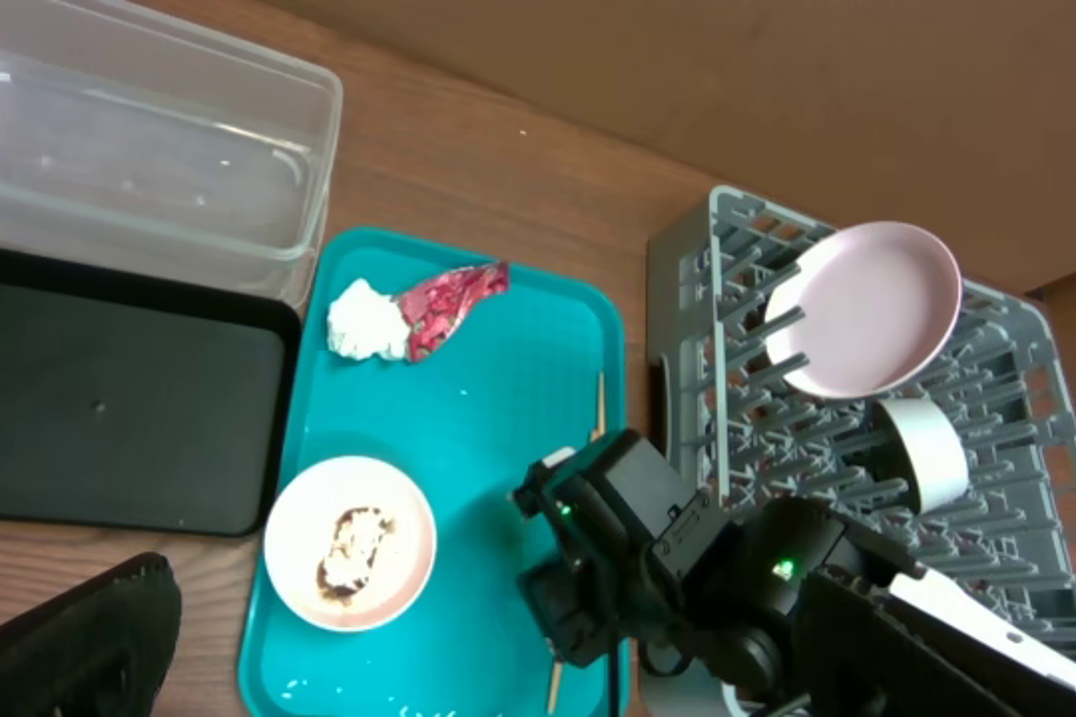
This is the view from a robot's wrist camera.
**Question:** i wonder if the white bowl at (353, 480) is wider than 7 cm
Yes or no?
**Answer:** yes

**Question:** Need to know the nearer one: the grey dish rack or the white bowl at (353, 480). Use a full sentence.
**Answer:** Comparing the grey dish rack and the white bowl at (353, 480), the smaller distance from the camera belongs to the white bowl.

**Question:** Please tell me the depth of the black tray as seen from the camera. Use a full sentence.
**Answer:** From the viewpoint of this photo, the black tray is 46.8 cm away.

